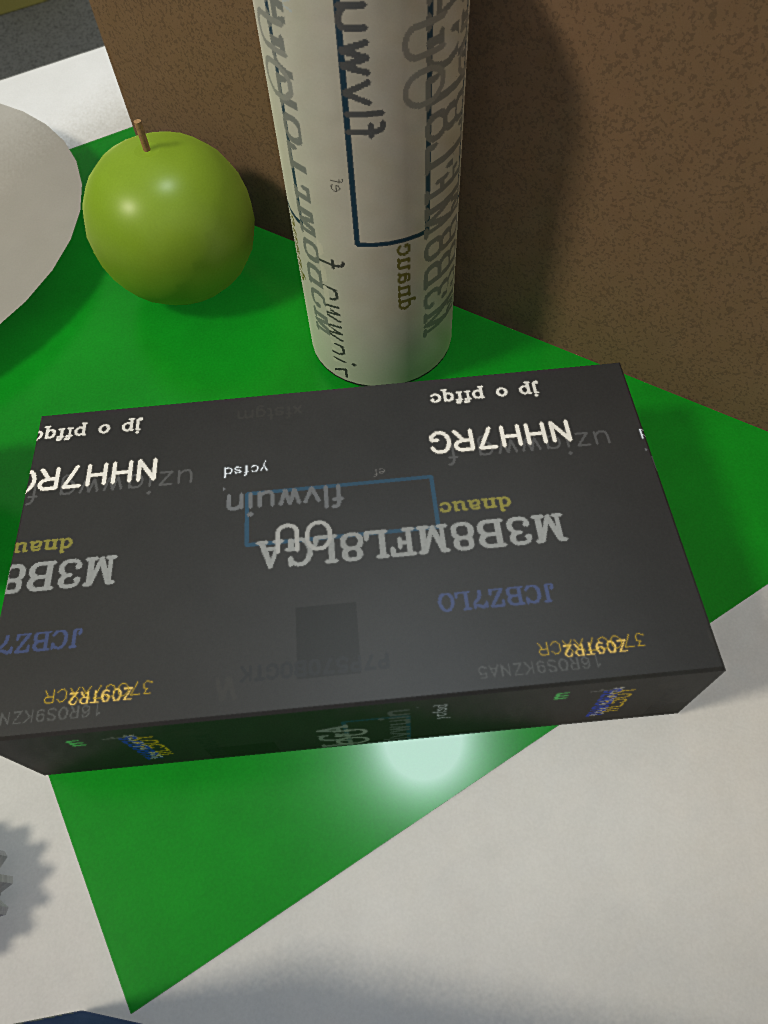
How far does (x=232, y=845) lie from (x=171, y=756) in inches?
1.11

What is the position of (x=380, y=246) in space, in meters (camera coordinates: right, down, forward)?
(-0.001, -0.077, 0.208)

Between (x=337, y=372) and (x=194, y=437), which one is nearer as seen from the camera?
(x=194, y=437)

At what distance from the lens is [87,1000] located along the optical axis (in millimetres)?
171

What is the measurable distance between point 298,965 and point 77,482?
13.8 centimetres

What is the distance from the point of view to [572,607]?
177 mm

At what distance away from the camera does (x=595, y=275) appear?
0.782 ft

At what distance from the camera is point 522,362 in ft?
0.882

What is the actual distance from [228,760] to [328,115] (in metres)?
0.170

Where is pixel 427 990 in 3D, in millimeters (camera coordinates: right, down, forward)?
(10, 113, 169)

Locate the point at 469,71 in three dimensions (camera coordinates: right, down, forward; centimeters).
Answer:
(2.5, -12.8, 20.9)

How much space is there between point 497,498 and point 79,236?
0.238 metres

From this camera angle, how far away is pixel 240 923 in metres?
0.178

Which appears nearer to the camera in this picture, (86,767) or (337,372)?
(86,767)

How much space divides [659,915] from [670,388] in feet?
0.554

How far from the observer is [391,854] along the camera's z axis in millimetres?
185

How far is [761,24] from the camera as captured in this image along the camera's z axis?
16.3cm

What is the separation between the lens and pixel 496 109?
0.213m

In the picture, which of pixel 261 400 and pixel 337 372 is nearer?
pixel 261 400

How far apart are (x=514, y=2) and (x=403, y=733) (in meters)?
0.195

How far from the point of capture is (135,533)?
193 millimetres
